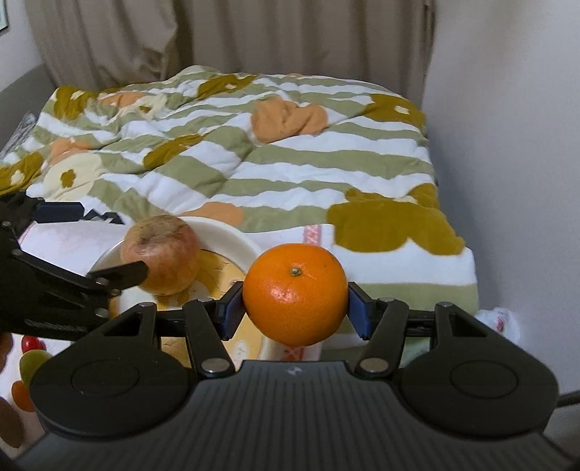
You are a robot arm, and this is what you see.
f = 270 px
Which is more close to camera, the orange at (294,290) or the striped quilt at (323,161)?
It's the orange.
Looking at the picture, what's the actual width of the orange at (294,290)?
Somewhere near 49 mm.
